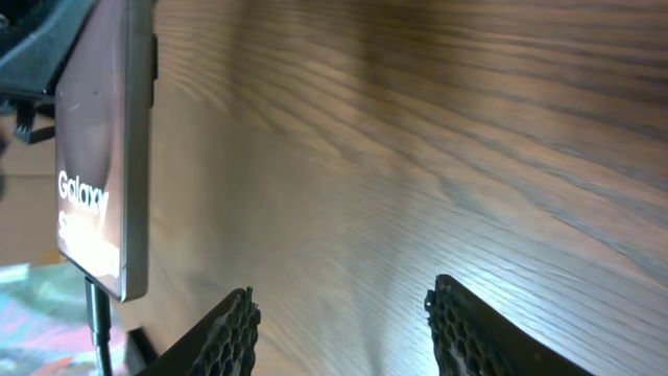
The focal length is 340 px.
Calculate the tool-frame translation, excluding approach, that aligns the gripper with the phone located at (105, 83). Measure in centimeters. 7.5 left, 5.6 up
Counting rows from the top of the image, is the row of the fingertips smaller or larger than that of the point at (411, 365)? smaller
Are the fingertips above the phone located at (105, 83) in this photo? no
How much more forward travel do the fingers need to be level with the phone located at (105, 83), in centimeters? 4.4
